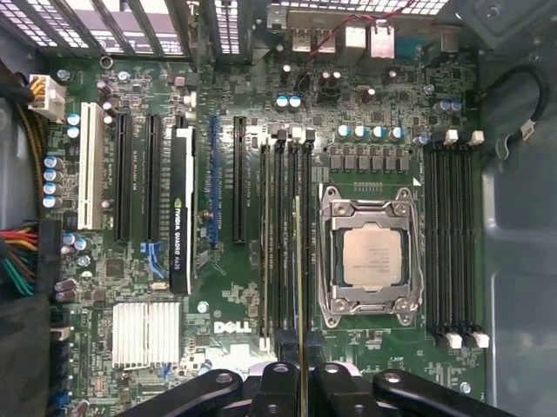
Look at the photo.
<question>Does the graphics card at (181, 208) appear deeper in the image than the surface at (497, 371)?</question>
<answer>no</answer>
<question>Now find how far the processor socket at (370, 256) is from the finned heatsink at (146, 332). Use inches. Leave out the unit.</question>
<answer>6.4</answer>
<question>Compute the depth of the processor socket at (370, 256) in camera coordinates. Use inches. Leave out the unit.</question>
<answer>9.8</answer>
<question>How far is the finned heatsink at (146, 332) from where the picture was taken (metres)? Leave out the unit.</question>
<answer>0.232</answer>
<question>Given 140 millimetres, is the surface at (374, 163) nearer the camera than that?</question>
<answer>no</answer>
